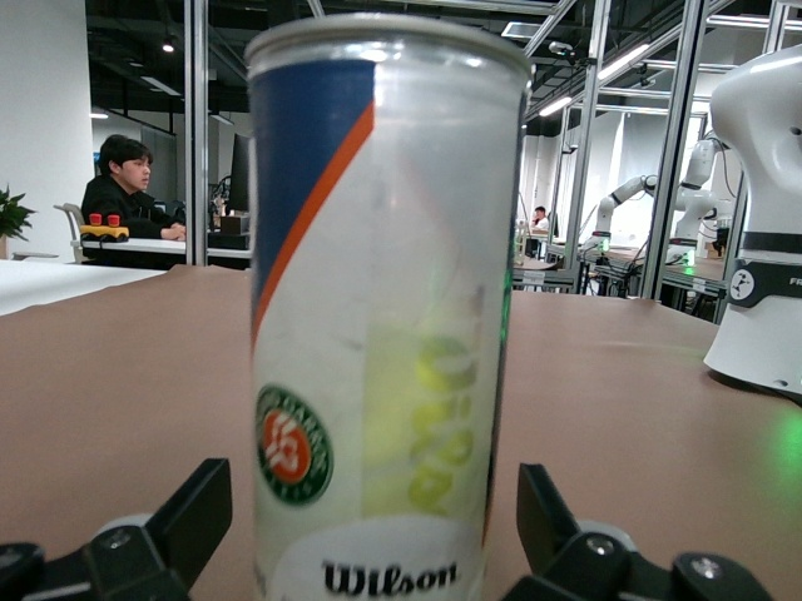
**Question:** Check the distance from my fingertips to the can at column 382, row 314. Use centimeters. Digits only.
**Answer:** 8.3

